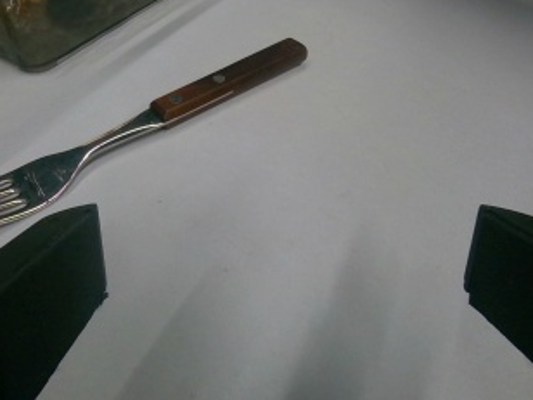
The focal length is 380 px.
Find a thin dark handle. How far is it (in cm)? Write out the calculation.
Position in the image: (265, 64)
Endpoints: (223, 68), (236, 95)
Size in pixels = sqrt((236 - 223)^2 + (95 - 68)^2) = 30 px
Actual size ≈ 1.6 cm
Depth = focal length * actual size / size in pixels = 380 * 1.6 / 30 = 20.3 cm
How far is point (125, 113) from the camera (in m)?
0.181
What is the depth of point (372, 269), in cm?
14.4
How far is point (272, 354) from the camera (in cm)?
12.0
